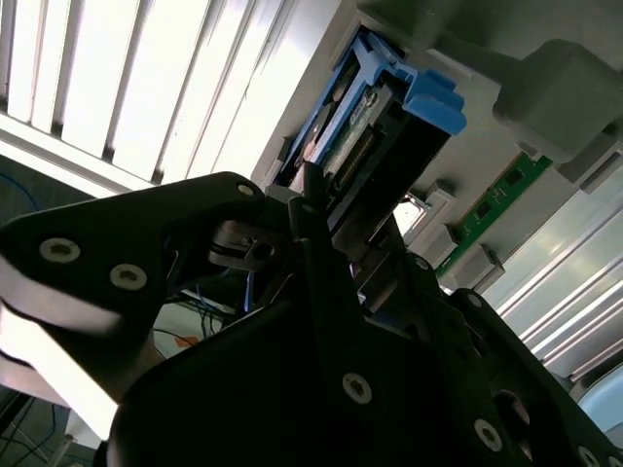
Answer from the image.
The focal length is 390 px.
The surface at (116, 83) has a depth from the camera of 26.2 centimetres.
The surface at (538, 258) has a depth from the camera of 30.9 centimetres.
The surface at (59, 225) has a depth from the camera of 7.4 centimetres.
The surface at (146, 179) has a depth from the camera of 30.1 centimetres.
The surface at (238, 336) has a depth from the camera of 7.4 centimetres.
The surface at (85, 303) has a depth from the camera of 6.3 centimetres.
